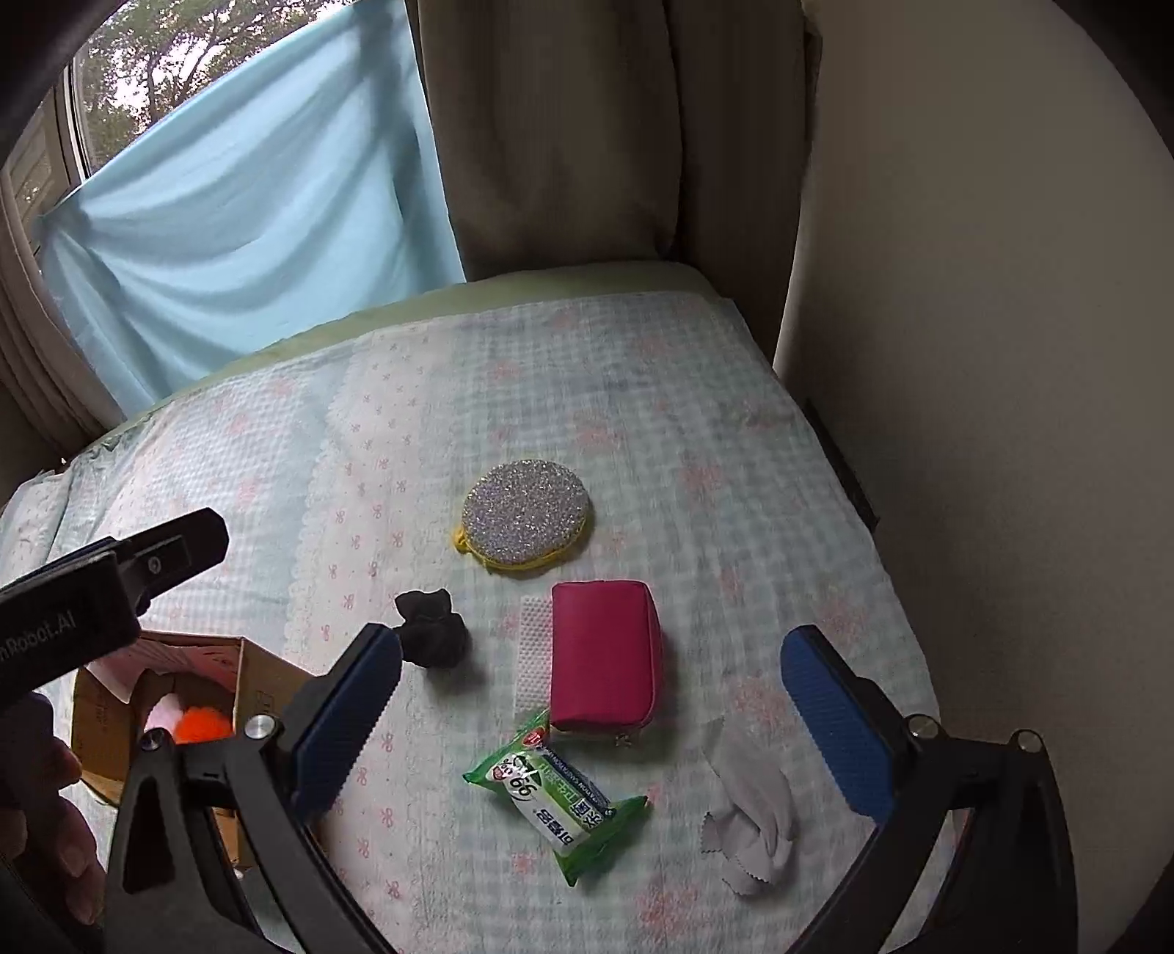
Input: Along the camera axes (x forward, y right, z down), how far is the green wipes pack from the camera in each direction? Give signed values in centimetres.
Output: 22.0, -1.7, 17.2
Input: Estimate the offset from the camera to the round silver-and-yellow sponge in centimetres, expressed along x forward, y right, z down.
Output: 36.5, -5.1, 1.5
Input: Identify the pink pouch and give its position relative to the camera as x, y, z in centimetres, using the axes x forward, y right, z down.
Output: 27.0, 1.1, 9.3
